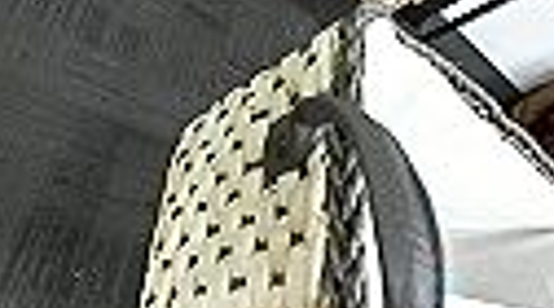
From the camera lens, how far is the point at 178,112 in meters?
0.81

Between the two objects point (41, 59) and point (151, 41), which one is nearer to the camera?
point (41, 59)

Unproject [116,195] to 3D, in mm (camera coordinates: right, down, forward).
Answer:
(-279, 73, 692)

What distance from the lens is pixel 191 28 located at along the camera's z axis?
0.88m

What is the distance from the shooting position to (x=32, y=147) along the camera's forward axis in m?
0.63

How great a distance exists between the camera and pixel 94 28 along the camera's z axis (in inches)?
29.34

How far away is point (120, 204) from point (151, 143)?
0.13 metres

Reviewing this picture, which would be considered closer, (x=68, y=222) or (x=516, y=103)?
(x=68, y=222)

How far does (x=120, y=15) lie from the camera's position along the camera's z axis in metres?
0.79

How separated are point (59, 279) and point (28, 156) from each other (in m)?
0.20

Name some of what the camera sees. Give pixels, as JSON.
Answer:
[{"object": "dark handle", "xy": [389, 204]}, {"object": "basket", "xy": [257, 270]}]

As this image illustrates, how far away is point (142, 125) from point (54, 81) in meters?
0.16

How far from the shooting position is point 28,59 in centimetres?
66.4

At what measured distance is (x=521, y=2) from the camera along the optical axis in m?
1.36

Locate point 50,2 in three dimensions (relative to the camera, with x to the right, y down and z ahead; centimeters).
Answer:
(-39.5, -26.5, 70.9)

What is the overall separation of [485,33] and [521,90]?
43.1cm

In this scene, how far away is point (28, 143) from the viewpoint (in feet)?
2.07

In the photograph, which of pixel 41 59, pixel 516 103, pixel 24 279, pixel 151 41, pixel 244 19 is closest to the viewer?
pixel 24 279
